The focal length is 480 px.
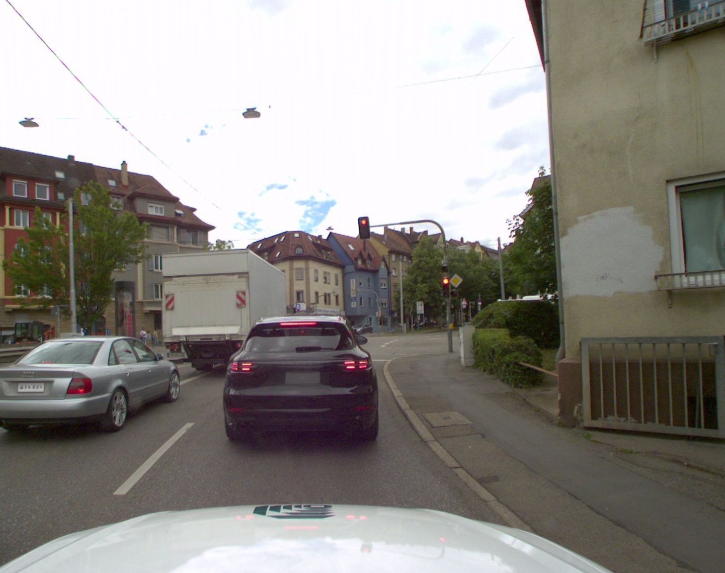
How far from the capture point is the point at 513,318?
53.6 feet

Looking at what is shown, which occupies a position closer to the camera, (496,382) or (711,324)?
(711,324)

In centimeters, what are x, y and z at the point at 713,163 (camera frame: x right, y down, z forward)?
(390, -134, 637)

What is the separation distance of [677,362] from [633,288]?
0.97 m

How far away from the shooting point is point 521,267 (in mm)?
18178

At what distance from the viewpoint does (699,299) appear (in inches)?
249

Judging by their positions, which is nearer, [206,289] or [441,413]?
[441,413]

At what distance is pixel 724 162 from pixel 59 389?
8.38 m

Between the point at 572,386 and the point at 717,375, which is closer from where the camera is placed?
the point at 717,375

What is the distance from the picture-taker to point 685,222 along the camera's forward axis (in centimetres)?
656

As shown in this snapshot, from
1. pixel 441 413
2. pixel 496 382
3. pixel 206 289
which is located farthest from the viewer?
pixel 206 289

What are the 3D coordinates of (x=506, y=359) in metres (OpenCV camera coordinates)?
(2.51, 1.35, 9.26)

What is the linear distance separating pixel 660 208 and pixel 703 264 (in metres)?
0.80

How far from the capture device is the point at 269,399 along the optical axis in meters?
5.39

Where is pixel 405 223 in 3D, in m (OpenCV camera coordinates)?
(1.64, -2.69, 22.14)

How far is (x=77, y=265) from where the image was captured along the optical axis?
28607 mm

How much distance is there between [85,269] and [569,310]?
29.8m

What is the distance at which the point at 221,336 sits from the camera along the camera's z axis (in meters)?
12.9

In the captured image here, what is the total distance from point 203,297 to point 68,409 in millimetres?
7541

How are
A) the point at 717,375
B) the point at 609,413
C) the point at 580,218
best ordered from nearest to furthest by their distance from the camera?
1. the point at 717,375
2. the point at 609,413
3. the point at 580,218

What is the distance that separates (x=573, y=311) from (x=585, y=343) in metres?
0.47

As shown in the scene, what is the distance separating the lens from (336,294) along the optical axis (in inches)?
2593

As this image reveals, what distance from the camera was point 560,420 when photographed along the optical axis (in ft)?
21.7
